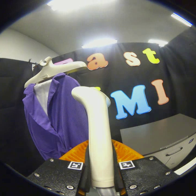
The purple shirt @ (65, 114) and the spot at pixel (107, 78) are 0.657 m apart.
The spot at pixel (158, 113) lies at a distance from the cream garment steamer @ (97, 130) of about 0.904 m.
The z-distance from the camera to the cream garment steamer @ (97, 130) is 0.110 m.
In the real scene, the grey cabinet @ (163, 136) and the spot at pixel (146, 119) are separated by 0.449 m, point to point.
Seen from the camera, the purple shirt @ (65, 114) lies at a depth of 0.307 m.
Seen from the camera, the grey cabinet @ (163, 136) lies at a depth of 0.334 m.
